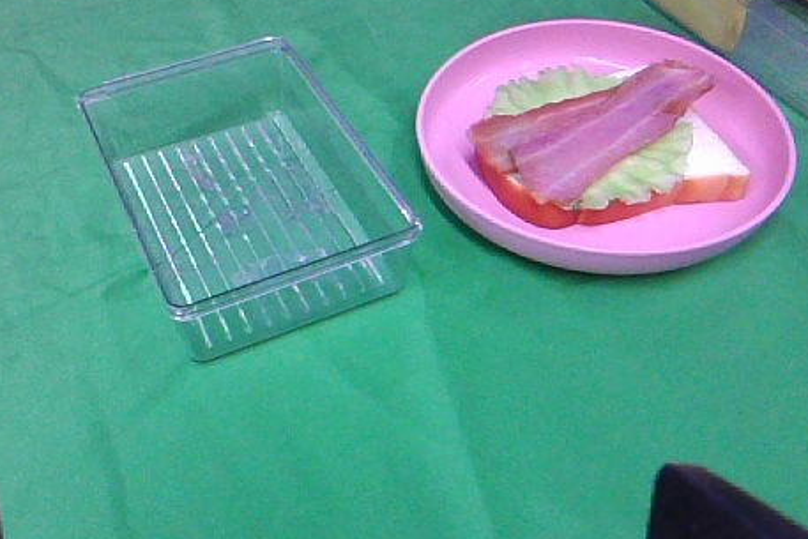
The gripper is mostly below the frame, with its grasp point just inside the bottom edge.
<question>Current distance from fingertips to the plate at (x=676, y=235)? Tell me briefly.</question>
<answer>About 41.3 cm from the plate at (x=676, y=235).</answer>
